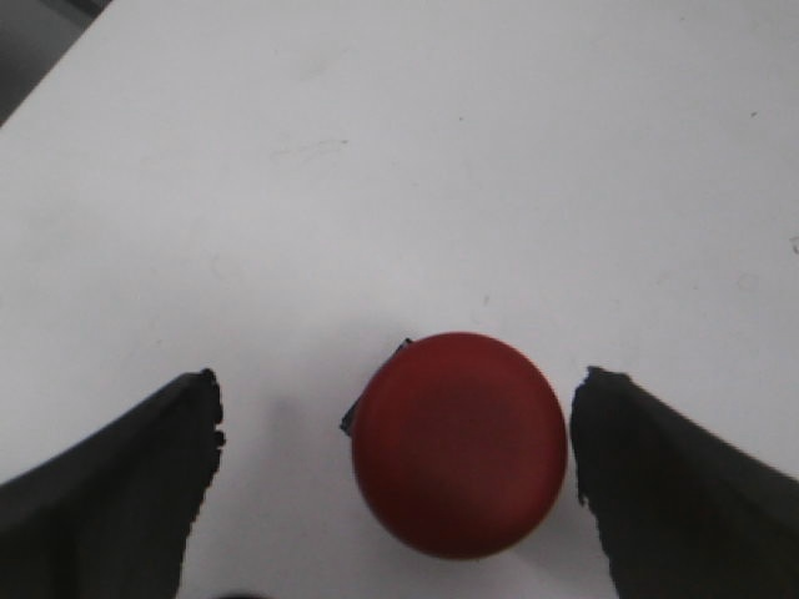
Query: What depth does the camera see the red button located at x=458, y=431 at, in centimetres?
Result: 10.9 centimetres
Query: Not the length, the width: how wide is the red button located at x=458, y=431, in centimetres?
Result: 3.8 centimetres
